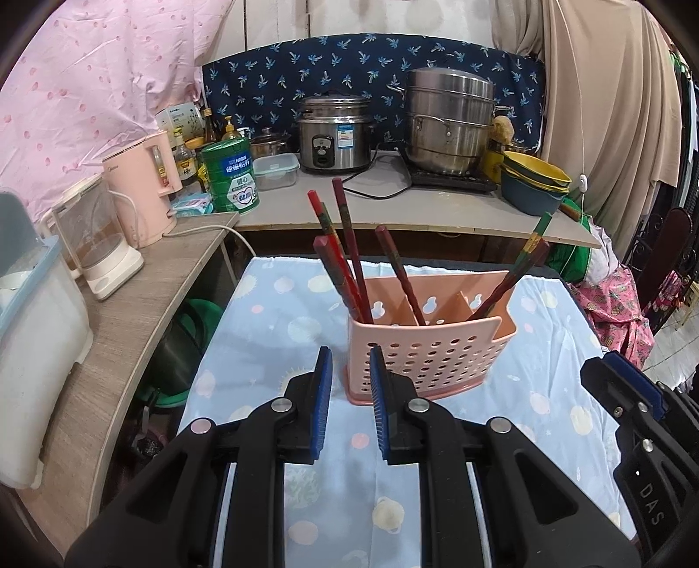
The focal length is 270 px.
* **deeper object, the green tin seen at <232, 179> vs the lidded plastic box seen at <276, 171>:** The lidded plastic box.
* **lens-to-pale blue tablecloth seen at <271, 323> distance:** 38.5 cm.
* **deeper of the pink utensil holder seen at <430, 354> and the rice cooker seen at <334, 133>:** The rice cooker.
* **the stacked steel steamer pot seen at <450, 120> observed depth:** 59.2 cm.
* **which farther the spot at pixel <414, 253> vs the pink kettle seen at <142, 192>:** The spot at pixel <414, 253>.
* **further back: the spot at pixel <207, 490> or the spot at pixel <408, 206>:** The spot at pixel <408, 206>.
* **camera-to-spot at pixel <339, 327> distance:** 38.4 cm.
